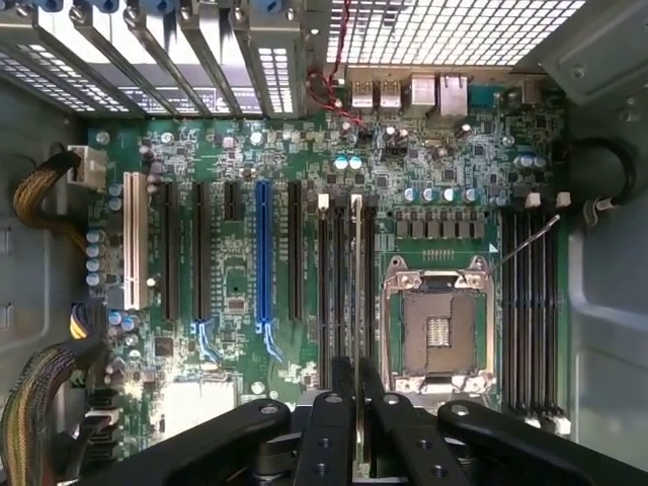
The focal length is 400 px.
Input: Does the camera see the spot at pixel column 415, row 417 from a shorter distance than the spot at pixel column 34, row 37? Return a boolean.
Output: true
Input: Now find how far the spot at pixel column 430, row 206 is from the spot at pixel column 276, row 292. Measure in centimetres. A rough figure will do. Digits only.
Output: 12
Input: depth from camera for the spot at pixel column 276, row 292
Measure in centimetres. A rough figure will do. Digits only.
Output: 26
